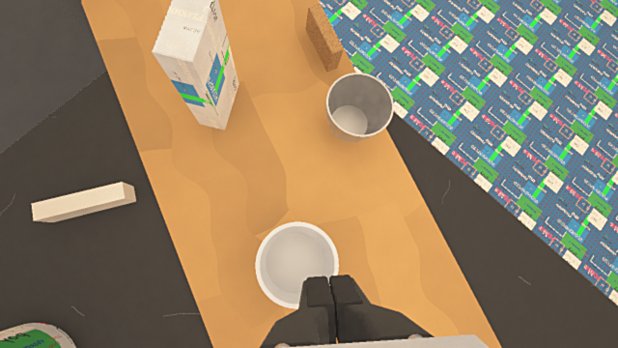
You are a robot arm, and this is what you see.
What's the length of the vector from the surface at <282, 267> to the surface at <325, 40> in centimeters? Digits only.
20.3

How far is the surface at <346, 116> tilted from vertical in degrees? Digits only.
90

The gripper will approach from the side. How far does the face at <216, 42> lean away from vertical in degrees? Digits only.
0

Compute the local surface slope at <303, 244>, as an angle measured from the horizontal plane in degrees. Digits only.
0

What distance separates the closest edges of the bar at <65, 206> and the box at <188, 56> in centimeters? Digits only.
7.8

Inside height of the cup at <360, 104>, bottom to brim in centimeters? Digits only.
4.1

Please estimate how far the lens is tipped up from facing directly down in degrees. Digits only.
13

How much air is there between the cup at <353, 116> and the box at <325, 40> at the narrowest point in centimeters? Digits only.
2.9

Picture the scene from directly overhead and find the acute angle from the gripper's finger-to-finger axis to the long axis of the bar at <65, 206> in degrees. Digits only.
12

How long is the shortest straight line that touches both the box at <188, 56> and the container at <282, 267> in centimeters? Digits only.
10.2

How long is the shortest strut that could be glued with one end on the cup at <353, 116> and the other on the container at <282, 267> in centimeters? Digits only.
7.8

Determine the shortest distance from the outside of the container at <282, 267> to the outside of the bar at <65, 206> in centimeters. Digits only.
11.5

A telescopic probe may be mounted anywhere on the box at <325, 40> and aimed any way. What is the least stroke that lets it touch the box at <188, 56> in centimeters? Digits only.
8.4

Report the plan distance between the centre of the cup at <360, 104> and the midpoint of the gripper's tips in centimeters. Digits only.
14.1

